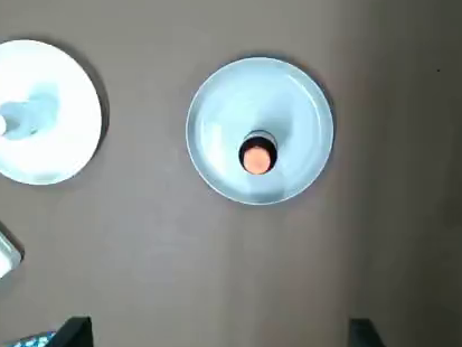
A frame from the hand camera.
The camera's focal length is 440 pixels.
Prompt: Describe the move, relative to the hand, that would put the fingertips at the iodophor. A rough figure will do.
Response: right by 17 millimeters, then up by 44 millimeters, then forward by 320 millimeters

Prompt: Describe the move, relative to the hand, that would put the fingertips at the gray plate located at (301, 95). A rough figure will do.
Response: right by 71 millimeters, then up by 113 millimeters, then forward by 408 millimeters

